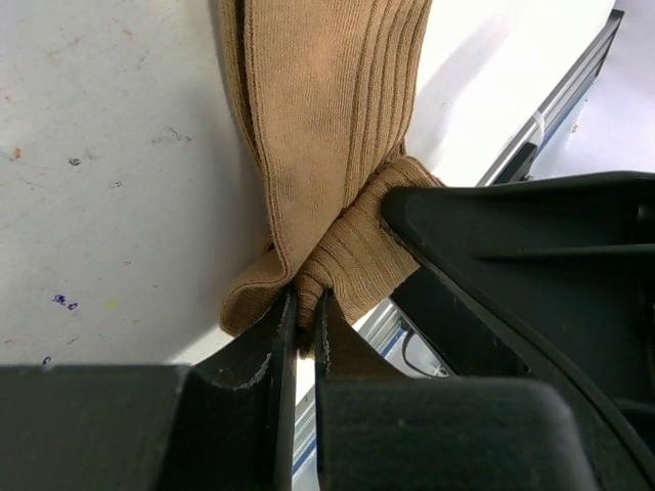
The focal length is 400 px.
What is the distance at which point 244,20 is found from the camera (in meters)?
0.085

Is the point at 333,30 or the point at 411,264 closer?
the point at 333,30

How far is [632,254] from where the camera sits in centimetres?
10.1

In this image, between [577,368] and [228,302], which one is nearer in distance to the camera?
[577,368]

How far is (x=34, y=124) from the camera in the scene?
67 mm

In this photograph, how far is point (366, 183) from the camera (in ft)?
0.471

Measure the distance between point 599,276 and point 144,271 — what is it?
0.121 meters

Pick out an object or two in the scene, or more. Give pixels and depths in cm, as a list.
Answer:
- metal rail [558, 102]: 38.1 cm
- tan-brown sock [328, 153]: 11.9 cm

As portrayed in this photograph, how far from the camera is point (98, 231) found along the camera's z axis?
0.086m

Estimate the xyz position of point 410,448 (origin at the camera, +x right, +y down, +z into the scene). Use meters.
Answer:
(0.006, 0.015, 0.030)

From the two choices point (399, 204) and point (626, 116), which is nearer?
point (399, 204)

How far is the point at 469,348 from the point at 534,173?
37.4cm

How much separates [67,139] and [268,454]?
0.065m

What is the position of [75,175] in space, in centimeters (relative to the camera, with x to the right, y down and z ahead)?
(-4.8, -1.4, 7.6)

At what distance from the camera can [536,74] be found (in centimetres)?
28.6

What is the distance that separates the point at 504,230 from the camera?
120 mm

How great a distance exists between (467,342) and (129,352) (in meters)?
0.125

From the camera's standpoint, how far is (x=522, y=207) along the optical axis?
0.404ft
